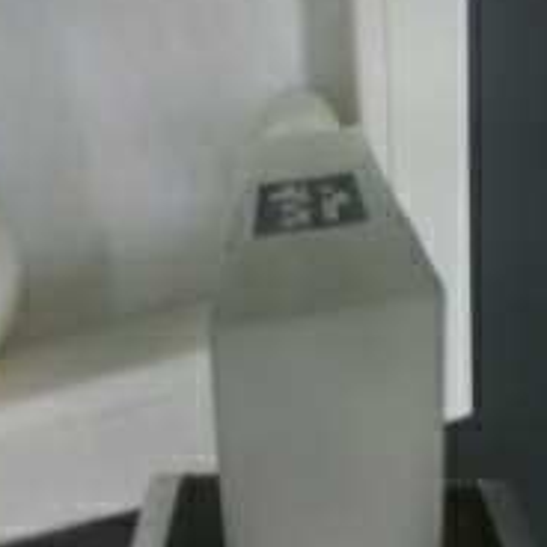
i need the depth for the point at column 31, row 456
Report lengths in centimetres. 14.9 centimetres.
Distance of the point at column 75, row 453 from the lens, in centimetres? 14.8 centimetres.
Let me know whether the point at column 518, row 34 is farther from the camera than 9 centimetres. Yes.
